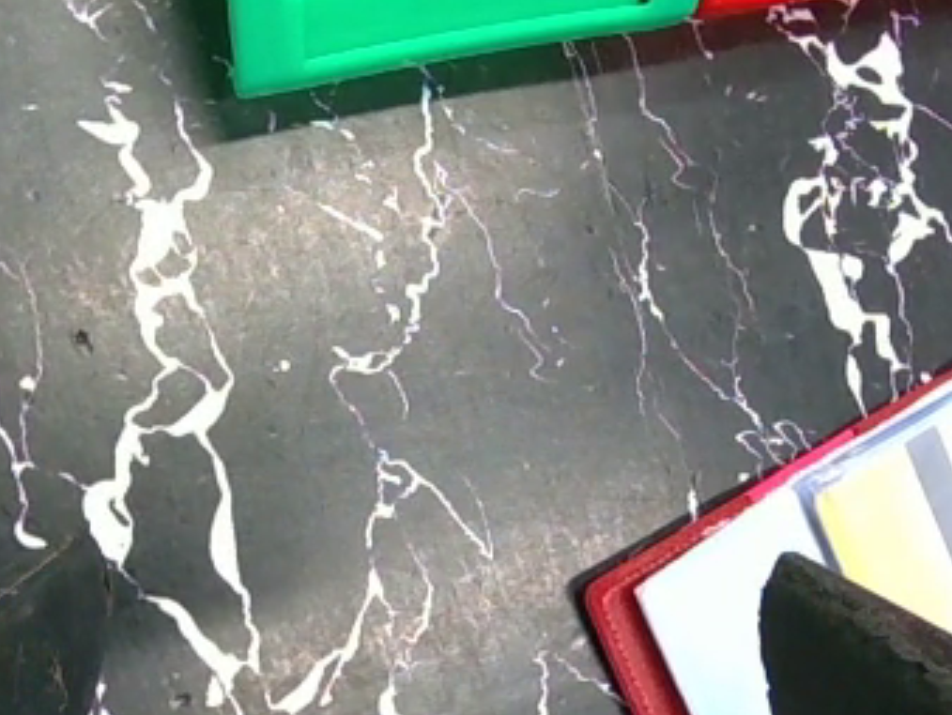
Q1. left/right distance from the fingertips to the red card holder at (640, 671)
Roughly is fine.
A1. 55 mm to the right

Q2. tcp to the red card holder at (640, 671) along the approach axis, how far
Roughly is fine.
A2. 62 mm

